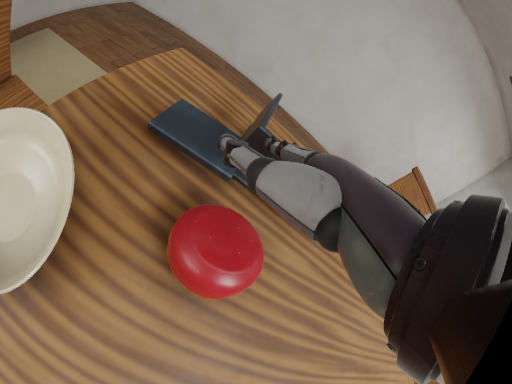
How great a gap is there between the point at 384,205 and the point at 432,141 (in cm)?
302.2

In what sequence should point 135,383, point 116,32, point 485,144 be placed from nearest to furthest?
point 135,383
point 116,32
point 485,144

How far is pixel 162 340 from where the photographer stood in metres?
0.154

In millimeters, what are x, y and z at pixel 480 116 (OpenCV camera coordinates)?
(2895, -974, 1431)

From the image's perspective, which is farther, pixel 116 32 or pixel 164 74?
pixel 116 32

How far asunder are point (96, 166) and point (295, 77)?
7.698ft

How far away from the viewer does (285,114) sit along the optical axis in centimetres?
232.9

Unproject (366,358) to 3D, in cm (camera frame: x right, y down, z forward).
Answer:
(24.0, 36.1, 30.7)

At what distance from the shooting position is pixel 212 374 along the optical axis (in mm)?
160

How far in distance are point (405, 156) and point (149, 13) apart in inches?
150.37

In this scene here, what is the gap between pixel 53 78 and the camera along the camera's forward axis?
720 millimetres

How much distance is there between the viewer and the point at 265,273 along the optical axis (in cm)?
26.9

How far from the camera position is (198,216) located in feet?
0.620

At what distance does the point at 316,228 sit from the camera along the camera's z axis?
0.279 ft

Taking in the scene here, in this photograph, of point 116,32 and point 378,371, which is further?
point 116,32

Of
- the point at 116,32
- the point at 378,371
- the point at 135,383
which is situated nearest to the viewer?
the point at 135,383

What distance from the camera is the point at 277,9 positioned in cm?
156.8

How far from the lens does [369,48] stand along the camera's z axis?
1585mm

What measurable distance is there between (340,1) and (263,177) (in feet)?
7.832

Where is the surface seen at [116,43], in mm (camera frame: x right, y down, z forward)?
(-1194, -1271, 1184)

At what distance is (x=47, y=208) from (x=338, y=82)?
247.0 centimetres

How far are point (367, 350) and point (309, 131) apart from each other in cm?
248.0

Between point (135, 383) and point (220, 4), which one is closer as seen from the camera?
point (135, 383)
